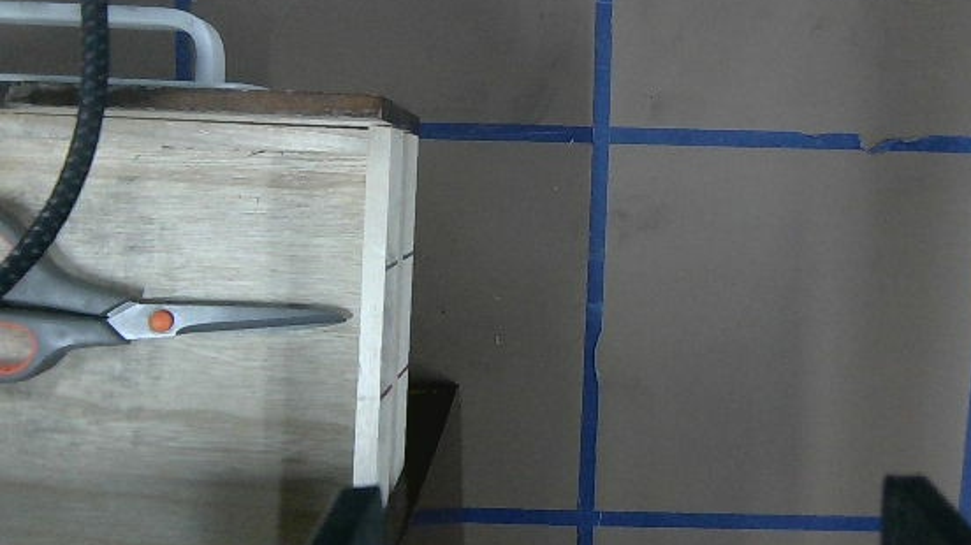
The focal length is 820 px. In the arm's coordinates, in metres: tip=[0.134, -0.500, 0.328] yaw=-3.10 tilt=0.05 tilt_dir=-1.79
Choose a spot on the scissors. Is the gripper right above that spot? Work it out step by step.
Scissors: at (57, 313)
Where the gripper would land: (584, 267)
Error right in the picture ≈ -0.235 m
Error up in the picture ≈ 0.004 m
Picture right, in the arm's axes = (cos(yaw), sin(yaw)) = (cos(-3.10), sin(-3.10)) = (-0.999, -0.042)
Picture up, in the arm's axes = (-sin(yaw), cos(yaw)) = (0.042, -0.999)
Move = error right × picture right + error up × picture up = -0.235 × (-0.999, -0.042) + 0.004 × (0.042, -0.999) = (0.235, 0.006) m
Goal = tip + move = (0.134, -0.500) + (0.235, 0.006) = (0.369, -0.494) m
Length of the move = √(0.235² + 0.006²) = 0.235 m
Lined up (within 0.02 m)? 0.235 ≥ 0.02, so no
